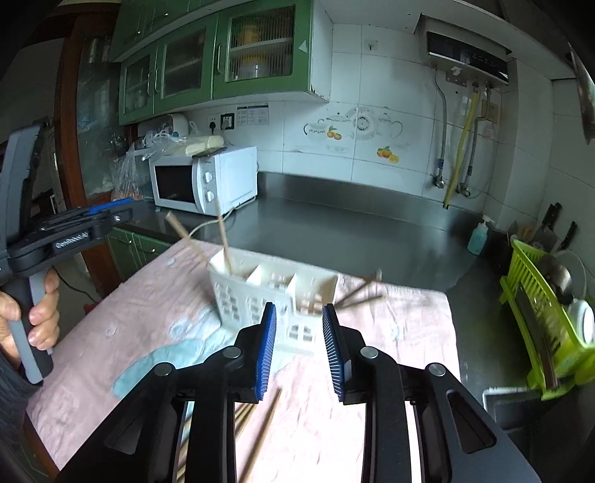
camera depth of pixel column 191, row 115: 1033 mm
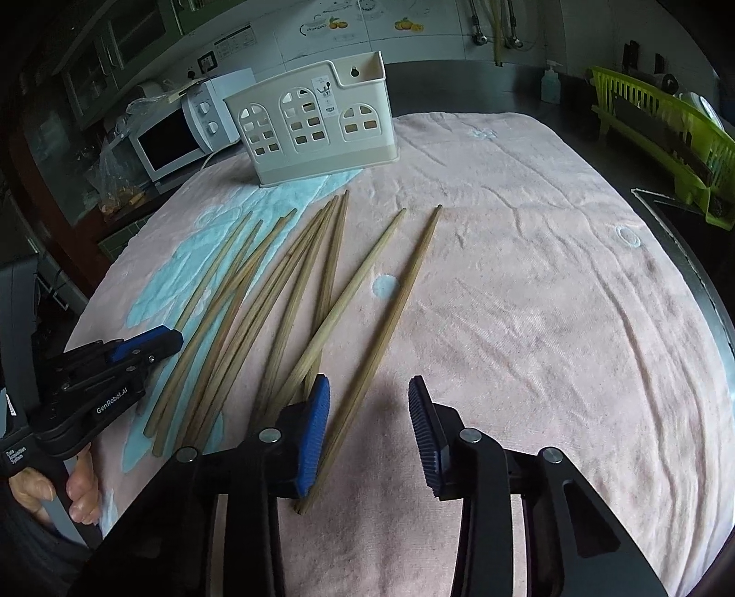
camera depth of pixel column 198, row 442: 141 mm
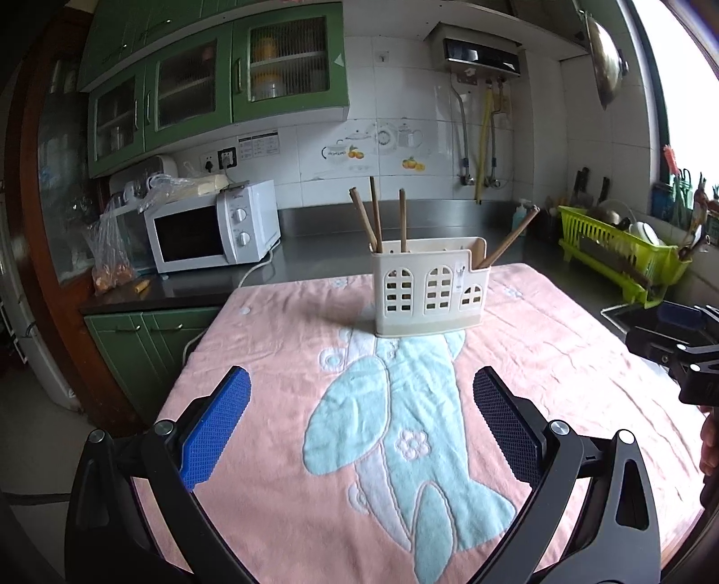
camera depth of pixel column 375, row 149: 1053 mm
